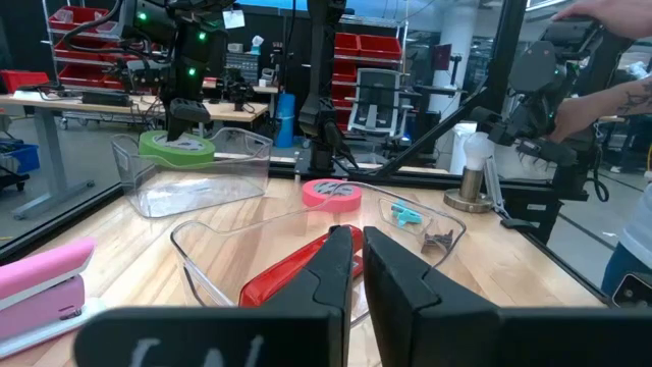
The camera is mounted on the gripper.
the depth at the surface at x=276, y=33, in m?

4.309 meters

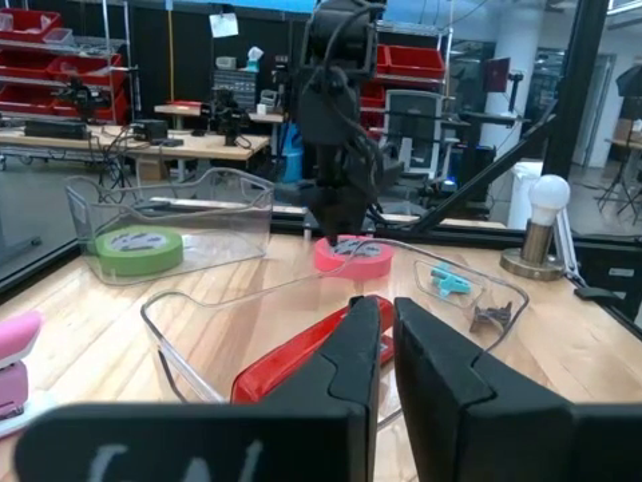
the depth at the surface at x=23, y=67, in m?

3.975 meters

